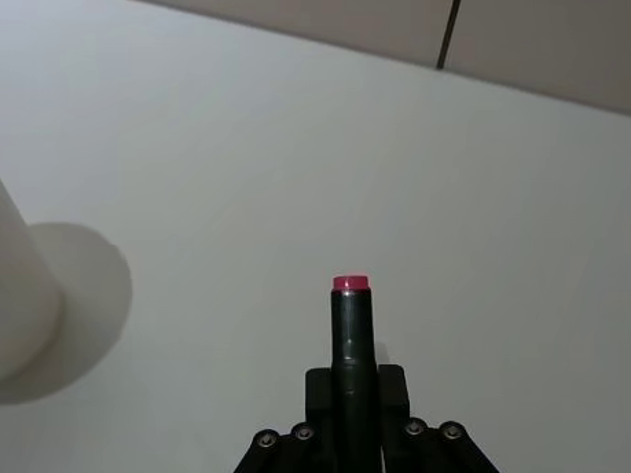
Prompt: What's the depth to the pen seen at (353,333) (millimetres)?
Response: Roughly 163 mm

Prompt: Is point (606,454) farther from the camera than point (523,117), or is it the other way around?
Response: Point (523,117)

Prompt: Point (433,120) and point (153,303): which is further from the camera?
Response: Point (433,120)

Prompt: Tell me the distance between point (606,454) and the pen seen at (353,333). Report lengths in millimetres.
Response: Roughly 166 mm

